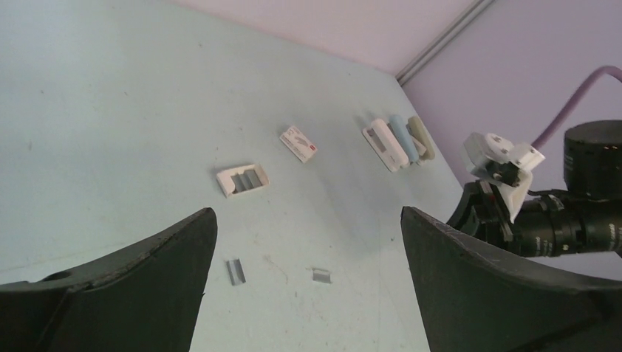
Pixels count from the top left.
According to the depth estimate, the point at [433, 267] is 111 millimetres from the camera.
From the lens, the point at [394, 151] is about 610 millimetres away.
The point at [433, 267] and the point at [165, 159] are 323 millimetres apart.
